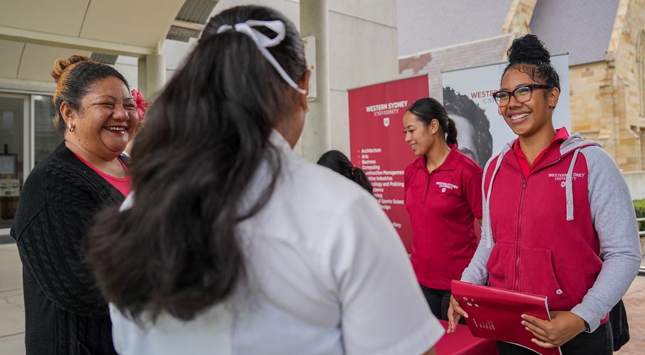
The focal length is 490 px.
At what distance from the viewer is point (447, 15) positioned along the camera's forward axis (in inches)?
1233

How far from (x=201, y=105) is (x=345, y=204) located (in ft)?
0.99

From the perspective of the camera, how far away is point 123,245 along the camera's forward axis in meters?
0.84

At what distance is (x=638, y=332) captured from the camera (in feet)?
16.6

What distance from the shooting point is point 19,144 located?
9.89m

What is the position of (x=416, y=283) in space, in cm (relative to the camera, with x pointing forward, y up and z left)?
(87, -19, -17)

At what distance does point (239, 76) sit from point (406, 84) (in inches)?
235

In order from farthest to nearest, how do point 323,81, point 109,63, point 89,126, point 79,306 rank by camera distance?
point 109,63
point 323,81
point 89,126
point 79,306

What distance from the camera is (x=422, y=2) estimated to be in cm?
3394

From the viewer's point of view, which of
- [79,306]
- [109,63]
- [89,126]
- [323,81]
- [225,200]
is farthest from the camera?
[109,63]

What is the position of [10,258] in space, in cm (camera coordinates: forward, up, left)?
(814, -134, 515)

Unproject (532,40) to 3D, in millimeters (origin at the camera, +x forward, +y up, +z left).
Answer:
(2137, 607, -933)

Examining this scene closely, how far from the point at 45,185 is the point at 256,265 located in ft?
4.00

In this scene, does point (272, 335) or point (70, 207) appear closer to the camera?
point (272, 335)

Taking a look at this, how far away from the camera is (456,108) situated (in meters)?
6.02

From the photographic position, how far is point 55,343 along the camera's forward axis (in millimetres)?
1656

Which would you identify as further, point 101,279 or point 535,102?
point 535,102

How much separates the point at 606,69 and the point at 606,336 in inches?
1132

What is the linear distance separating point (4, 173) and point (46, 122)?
1.28 meters

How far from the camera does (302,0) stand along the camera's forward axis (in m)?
7.29

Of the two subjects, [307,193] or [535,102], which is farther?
[535,102]

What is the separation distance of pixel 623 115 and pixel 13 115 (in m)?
27.6

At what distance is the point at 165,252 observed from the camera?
797mm
